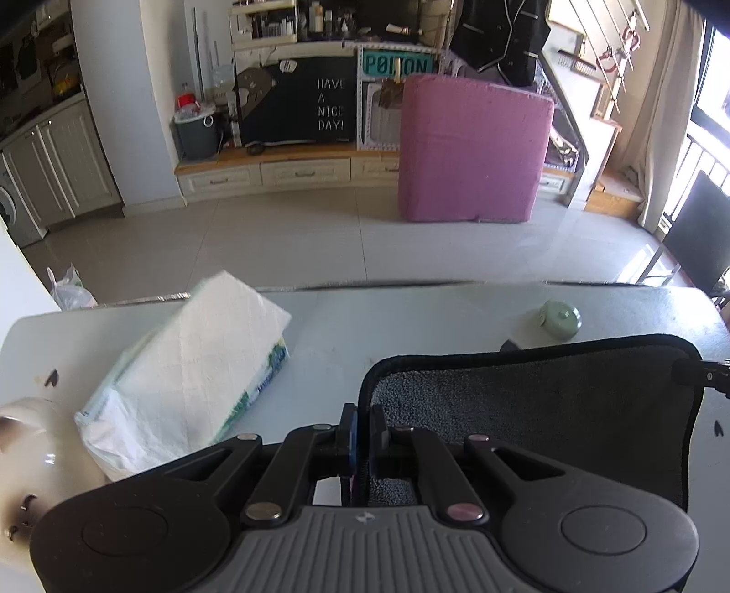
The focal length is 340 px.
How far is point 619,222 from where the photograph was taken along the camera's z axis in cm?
186.9

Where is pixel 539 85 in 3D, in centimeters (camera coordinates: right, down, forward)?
(89.5, -125.9, 122.0)

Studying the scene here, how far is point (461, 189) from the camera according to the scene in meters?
1.505

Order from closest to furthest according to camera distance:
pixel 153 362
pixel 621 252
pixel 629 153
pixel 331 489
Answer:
pixel 153 362 → pixel 331 489 → pixel 621 252 → pixel 629 153

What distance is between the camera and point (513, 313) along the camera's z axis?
34.2cm

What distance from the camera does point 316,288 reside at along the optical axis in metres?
0.352

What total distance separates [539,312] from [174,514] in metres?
0.376

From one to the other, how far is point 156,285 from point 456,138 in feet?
4.973

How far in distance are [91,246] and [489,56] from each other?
7.846 ft

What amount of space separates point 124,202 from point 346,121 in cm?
141.8

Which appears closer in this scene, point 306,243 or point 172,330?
point 172,330

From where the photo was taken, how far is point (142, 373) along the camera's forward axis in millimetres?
207

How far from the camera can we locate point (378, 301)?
343mm

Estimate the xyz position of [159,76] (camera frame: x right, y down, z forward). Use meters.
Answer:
(-1.035, -1.294, 1.115)

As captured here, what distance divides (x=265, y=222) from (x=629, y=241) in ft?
7.673

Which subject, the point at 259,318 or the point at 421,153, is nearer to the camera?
the point at 259,318

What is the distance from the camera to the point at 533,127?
1264mm

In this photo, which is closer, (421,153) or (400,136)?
(421,153)

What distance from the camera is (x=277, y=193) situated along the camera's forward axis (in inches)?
68.91

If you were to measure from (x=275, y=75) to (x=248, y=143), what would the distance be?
0.418 metres

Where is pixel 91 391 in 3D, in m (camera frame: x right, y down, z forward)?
(-0.281, 0.061, 0.265)

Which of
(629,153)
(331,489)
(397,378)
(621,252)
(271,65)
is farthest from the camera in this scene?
(629,153)

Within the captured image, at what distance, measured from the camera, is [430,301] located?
34.6cm
